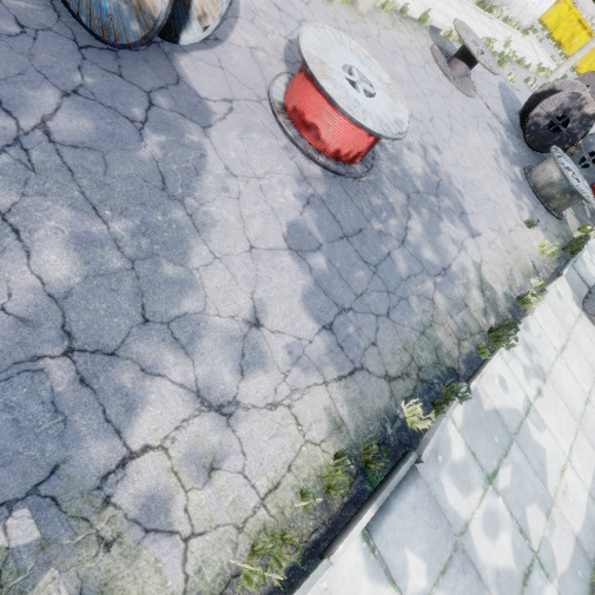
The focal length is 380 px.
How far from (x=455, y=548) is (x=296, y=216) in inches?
165

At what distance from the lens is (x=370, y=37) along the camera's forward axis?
905 cm

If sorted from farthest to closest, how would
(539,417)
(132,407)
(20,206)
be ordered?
(539,417) > (20,206) > (132,407)

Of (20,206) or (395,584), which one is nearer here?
(20,206)

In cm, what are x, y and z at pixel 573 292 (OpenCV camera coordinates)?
(698, -11, 918)

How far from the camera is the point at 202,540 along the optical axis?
2.78 m

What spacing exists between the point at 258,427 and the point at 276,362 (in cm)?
66

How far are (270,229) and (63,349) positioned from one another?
2475mm

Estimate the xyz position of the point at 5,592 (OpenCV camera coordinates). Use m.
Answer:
(-1.64, 1.66, 2.19)

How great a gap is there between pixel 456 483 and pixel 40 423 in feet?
13.8

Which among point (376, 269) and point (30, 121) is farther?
point (376, 269)

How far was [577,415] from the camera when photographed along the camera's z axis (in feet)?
21.7

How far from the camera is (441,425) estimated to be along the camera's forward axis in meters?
4.40

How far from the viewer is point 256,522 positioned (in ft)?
9.91

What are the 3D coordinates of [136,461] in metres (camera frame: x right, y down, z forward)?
(-1.16, 1.19, 2.78)

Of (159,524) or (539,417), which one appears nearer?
(159,524)

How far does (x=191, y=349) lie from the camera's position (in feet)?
11.0

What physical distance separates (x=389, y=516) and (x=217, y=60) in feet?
19.9

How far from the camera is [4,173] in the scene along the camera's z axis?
10.5 ft

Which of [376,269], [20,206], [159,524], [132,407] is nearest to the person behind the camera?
[159,524]

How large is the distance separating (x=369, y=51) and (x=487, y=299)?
20.6 feet

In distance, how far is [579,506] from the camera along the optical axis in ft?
17.8

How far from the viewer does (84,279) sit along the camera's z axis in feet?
10.3
